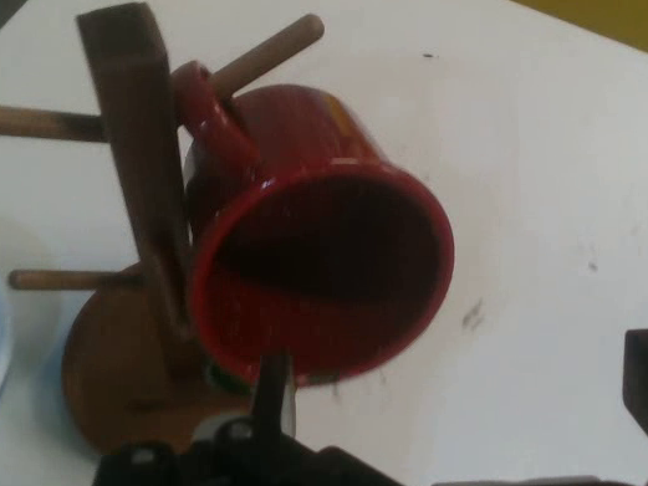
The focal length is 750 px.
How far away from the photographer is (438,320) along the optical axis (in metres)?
0.540

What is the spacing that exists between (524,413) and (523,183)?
189 mm

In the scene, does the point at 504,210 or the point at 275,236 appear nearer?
the point at 275,236

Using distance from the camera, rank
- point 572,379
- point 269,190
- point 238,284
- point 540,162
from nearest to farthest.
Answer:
1. point 269,190
2. point 238,284
3. point 572,379
4. point 540,162

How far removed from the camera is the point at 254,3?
0.666 metres

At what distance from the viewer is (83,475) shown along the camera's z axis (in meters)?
0.463

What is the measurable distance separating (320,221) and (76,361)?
217mm

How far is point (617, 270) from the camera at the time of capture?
576 mm

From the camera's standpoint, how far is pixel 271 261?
1.136ft

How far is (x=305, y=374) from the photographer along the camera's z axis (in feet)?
0.990

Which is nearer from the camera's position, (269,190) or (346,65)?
(269,190)

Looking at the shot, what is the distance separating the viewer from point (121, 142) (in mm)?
253

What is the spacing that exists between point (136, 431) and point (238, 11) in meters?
0.375

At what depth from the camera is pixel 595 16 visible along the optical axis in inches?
39.99

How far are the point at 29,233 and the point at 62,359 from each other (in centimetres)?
11.0

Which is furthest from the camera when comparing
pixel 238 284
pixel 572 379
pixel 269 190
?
pixel 572 379

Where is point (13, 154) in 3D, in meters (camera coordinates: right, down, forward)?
(-0.232, -0.066, 0.564)

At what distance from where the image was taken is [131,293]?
0.505 metres

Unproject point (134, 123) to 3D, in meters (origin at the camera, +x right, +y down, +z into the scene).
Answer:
(-0.062, -0.039, 0.247)

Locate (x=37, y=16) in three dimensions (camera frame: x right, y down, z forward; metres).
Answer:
(-0.239, -0.190, 0.631)

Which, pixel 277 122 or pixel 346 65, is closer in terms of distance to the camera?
pixel 277 122

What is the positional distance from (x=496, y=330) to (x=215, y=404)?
206 mm

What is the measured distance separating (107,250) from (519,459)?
0.316 meters
